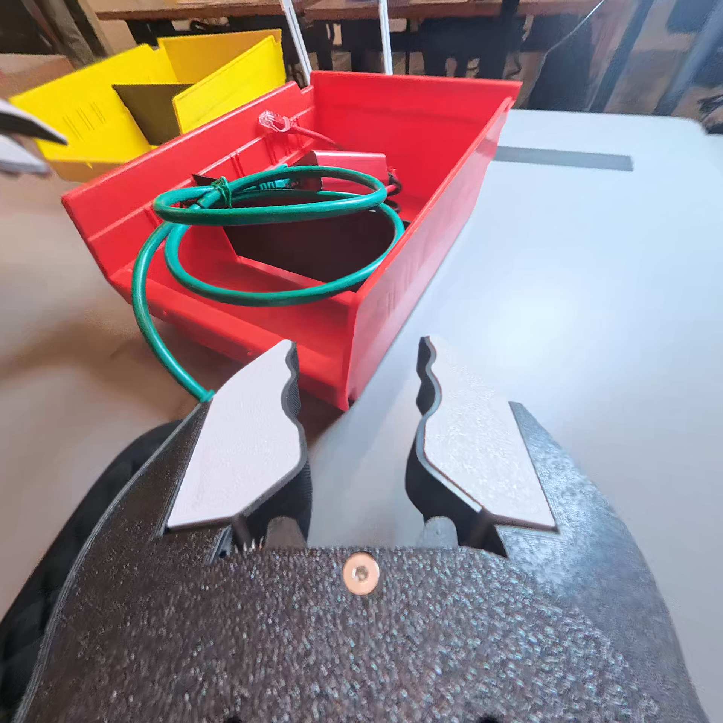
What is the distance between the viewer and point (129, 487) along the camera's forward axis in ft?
0.221

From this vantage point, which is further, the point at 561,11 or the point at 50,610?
the point at 561,11

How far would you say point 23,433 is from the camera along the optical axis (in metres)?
0.212

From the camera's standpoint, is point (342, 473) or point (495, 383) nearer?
point (342, 473)

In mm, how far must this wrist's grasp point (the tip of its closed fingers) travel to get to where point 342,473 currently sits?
86

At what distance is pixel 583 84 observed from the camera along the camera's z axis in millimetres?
1530

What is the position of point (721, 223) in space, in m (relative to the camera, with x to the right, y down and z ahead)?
(0.350, -0.134, 0.295)

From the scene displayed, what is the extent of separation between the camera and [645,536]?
0.156 m

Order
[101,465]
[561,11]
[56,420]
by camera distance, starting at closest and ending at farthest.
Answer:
1. [101,465]
2. [56,420]
3. [561,11]

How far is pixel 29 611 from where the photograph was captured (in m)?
0.138

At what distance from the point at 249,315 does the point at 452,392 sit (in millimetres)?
203

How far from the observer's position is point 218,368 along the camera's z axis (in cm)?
23.4

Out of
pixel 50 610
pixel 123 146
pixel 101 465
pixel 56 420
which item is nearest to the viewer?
pixel 50 610

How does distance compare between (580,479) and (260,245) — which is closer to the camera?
(580,479)

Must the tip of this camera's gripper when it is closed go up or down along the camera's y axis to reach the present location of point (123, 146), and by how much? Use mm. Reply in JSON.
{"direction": "up", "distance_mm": 304}

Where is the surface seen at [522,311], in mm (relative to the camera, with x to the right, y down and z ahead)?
(132, -40, 248)

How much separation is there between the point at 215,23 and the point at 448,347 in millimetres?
2392

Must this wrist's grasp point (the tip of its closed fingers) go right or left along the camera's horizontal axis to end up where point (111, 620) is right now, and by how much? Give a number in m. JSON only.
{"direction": "left", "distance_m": 0.039}

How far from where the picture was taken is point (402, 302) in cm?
19.7

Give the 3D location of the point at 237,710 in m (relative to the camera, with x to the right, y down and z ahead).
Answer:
(-0.015, 0.043, 0.037)

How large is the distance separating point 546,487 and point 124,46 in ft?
21.623

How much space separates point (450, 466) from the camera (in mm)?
72

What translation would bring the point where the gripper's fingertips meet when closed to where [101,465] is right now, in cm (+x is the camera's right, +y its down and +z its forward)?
(-16.7, 7.6, 5.2)

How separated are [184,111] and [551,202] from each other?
39.8 cm

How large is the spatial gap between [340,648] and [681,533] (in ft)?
0.681

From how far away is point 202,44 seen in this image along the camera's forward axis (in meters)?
0.465

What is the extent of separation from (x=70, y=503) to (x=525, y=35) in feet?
6.265
